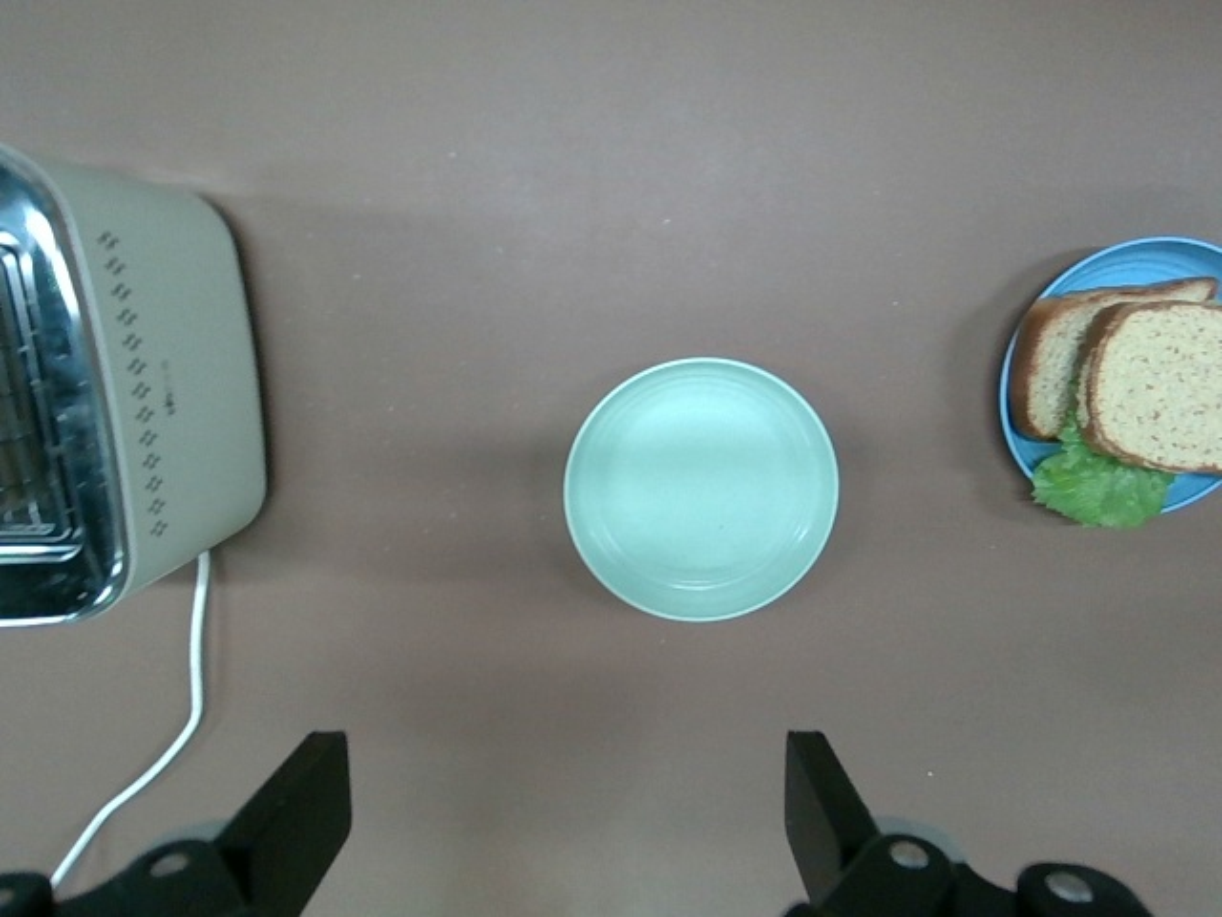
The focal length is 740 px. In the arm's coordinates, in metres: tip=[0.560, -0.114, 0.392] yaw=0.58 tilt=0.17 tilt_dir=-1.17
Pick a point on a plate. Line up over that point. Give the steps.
Plate: at (701, 478)
Going straight down, the gripper lands at: (619, 417)
Gap right in the image ≈ 0.061 m
Gap up in the image ≈ -0.048 m
Image right, in the arm's axes = (cos(yaw), sin(yaw)) = (cos(0.58), sin(0.58)) = (0.836, 0.548)
Image up, in the arm's axes = (-sin(yaw), cos(yaw)) = (-0.548, 0.836)
Move = gap right × image right + gap up × image up = 0.061 × (0.836, 0.548) + (-0.048) × (-0.548, 0.836) = (0.077, -0.007) m
Target = tip + move = (0.560, -0.114) + (0.077, -0.007) = (0.637, -0.121) m
Distance to move = √(0.077² + (-0.007)²) = 0.077 m
Lined up to begin with (within 0.02 m)? 0.077 ≥ 0.02, so no
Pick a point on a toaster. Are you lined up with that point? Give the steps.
Toaster: at (134, 467)
Going straight down, the gripper lands at: (619, 417)
Gap right in the image ≈ -0.260 m
Gap up in the image ≈ 0.005 m, ignoring height (the point only appears below the landing spot because of the viewpoint)
Image right, in the arm's axes = (cos(yaw), sin(yaw)) = (cos(0.58), sin(0.58)) = (0.836, 0.548)
Image up, in the arm's axes = (-sin(yaw), cos(yaw)) = (-0.548, 0.836)
Move = gap right × image right + gap up × image up = -0.260 × (0.836, 0.548) + 0.005 × (-0.548, 0.836) = (-0.220, -0.138) m
Target = tip + move = (0.560, -0.114) + (-0.220, -0.138) = (0.340, -0.252) m
Distance to move = √((-0.220)² + (-0.138)²) = 0.260 m
Lined up (within 0.02 m)? 0.260 ≥ 0.02, so no
